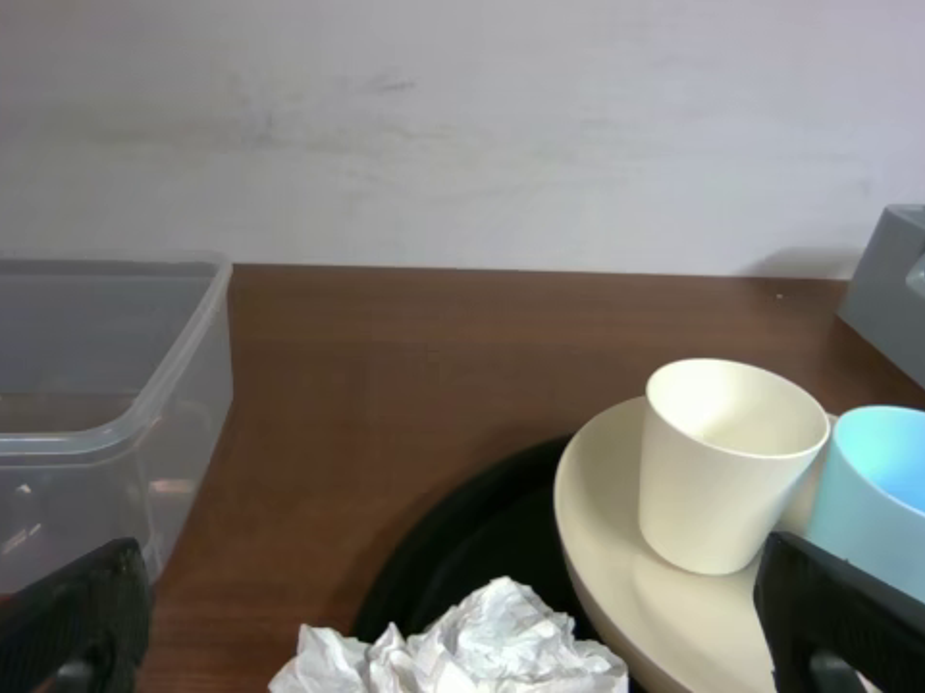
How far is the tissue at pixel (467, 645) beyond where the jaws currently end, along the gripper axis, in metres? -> Something like 0.074 metres.
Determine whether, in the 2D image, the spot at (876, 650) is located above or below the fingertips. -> In the 2D image, the spot at (876, 650) is below the fingertips.
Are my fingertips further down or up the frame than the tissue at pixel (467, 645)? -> In the frame, the fingertips appear further up.
